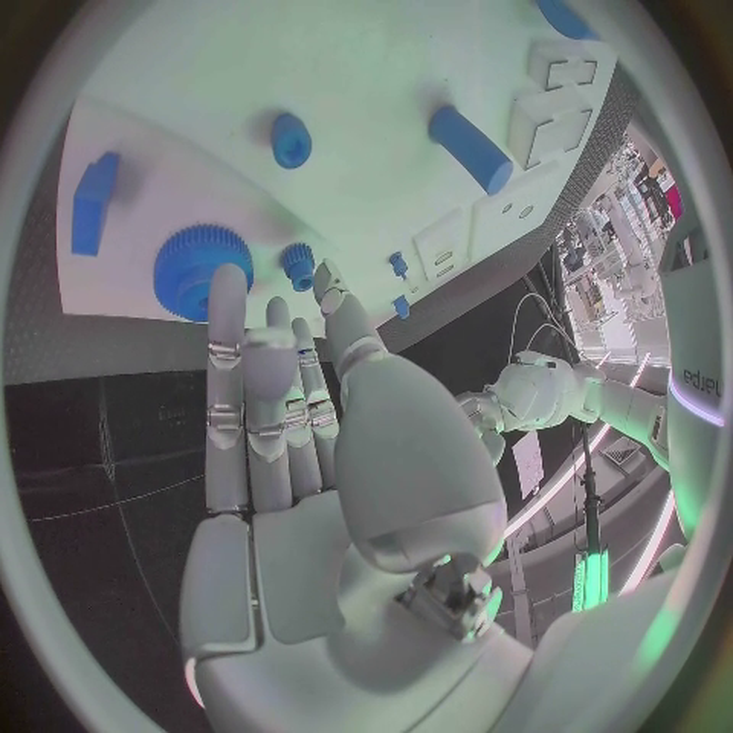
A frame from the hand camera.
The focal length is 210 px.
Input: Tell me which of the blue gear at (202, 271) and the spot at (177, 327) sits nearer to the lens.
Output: the blue gear at (202, 271)
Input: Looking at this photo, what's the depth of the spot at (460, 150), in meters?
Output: roughly 0.06 m
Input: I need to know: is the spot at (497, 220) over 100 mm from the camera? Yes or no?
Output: yes
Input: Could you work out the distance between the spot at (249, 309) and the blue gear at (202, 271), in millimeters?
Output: roughly 79 mm
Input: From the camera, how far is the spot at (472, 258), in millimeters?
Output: roughly 252 mm
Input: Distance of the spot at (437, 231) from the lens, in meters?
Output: roughly 0.17 m
